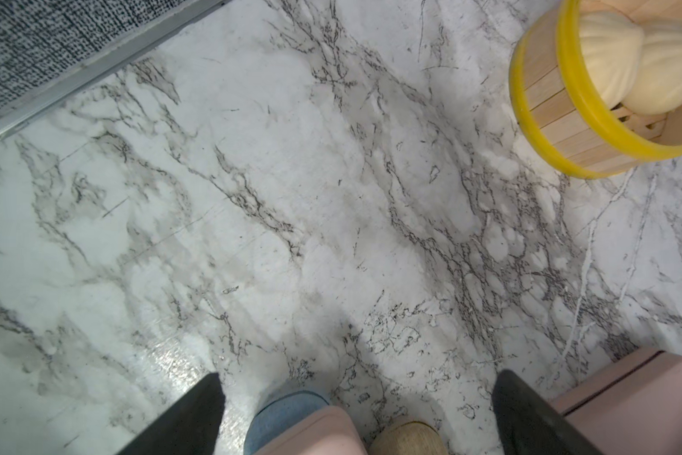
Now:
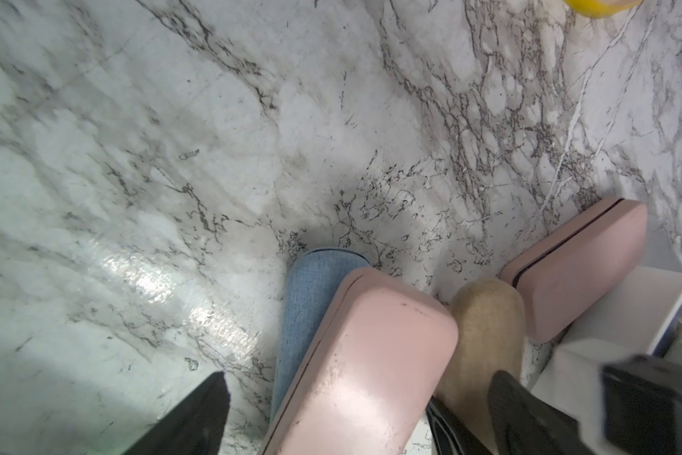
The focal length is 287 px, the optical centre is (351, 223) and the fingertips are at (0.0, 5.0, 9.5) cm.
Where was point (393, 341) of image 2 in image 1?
out of view
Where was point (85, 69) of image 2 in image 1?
[176, 230]
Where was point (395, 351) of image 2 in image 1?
out of view
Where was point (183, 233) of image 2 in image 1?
[213, 354]
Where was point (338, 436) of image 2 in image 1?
out of view
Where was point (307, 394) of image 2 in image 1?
out of view
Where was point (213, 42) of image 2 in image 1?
[262, 211]
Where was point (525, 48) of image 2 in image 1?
[522, 206]
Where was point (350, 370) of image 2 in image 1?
out of view
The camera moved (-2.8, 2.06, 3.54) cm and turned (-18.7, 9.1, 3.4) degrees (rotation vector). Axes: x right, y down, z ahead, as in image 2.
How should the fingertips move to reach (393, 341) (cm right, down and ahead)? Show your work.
Match in image 1: out of view, so can't triangulate
Depth ≈ 13.7 cm
Right of the camera ≈ 2.0 cm
Down from the camera ≈ 5.3 cm
From the fingertips = (right, down, depth) - fingertips = (2.0, 5.3, 13.7) - (0.0, 5.0, 9.5) = (2.0, 0.3, 4.2) cm
Is that point where the fingertips would close? no
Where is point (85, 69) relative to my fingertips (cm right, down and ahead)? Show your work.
Match in image 1: (176, 230)
Lens distortion: small, but non-square pixels can throw off triangulation
Depth ≈ 13.9 cm
Right of the camera ≈ -12.9 cm
Down from the camera ≈ -7.0 cm
From the fingertips = (right, down, depth) - fingertips = (-12.9, -7.0, 13.9) - (0.0, 5.0, 9.5) = (-12.9, -12.0, 4.4) cm
Is that point where the fingertips would close? no
